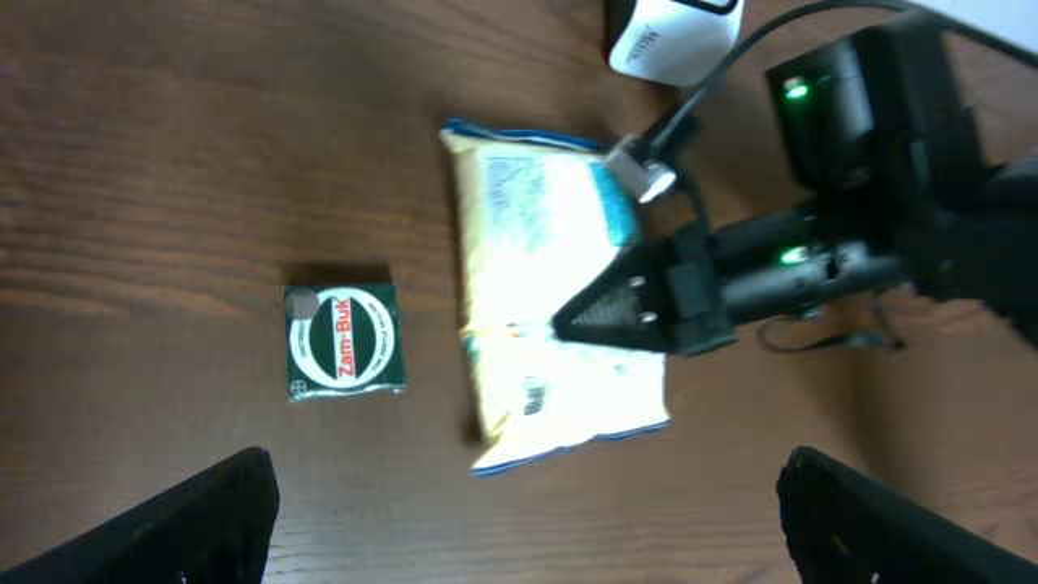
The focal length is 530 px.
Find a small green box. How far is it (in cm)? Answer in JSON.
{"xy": [341, 317], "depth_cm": 29.5}
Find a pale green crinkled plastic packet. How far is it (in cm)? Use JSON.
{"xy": [568, 391], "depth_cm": 32.6}
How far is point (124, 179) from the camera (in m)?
0.291
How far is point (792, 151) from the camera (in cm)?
26.5
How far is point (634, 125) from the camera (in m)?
0.417
